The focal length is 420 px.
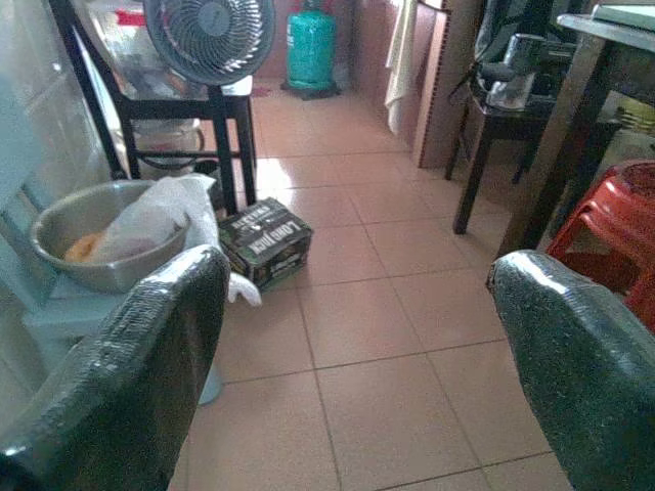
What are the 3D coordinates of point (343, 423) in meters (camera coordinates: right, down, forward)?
(0.031, 0.378, 0.841)

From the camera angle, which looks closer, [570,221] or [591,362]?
[591,362]

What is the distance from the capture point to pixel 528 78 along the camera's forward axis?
116.9cm

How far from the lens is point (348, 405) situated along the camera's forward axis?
871 millimetres

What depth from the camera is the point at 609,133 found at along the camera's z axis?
106.6 centimetres

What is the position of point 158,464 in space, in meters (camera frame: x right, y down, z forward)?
(-0.028, 0.037, 0.068)

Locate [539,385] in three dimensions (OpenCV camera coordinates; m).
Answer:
(0.041, 0.028, 0.079)

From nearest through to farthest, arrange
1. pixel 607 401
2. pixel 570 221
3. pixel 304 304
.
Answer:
pixel 607 401, pixel 570 221, pixel 304 304

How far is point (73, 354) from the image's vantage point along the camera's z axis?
2.44 inches

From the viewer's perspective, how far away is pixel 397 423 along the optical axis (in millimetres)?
844

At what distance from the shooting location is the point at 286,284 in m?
1.150

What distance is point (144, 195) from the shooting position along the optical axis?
2.472ft

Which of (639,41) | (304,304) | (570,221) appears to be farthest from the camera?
(304,304)

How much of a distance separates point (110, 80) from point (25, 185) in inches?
19.78

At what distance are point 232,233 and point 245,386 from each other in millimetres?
382

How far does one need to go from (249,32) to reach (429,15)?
101.1cm

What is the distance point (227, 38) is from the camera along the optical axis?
0.802 meters

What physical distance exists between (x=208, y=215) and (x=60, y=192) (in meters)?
0.402

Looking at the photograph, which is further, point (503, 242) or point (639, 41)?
point (503, 242)

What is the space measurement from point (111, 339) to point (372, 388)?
90.6cm

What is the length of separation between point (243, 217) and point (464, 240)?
70.1 centimetres

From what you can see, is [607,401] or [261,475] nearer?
[607,401]

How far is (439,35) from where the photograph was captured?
58.90 inches
